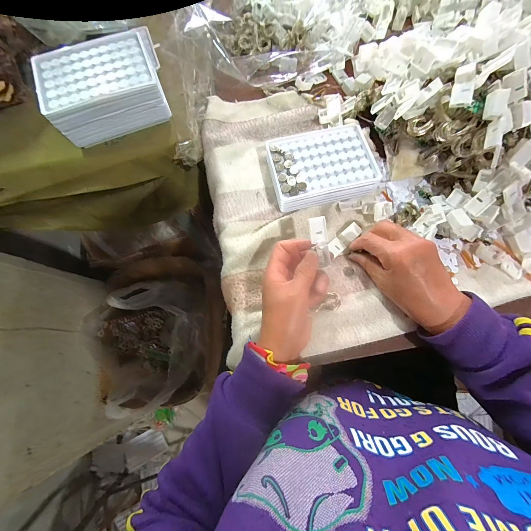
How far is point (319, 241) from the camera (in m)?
0.271
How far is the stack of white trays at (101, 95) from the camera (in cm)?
33.1
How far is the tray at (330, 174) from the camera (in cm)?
34.4
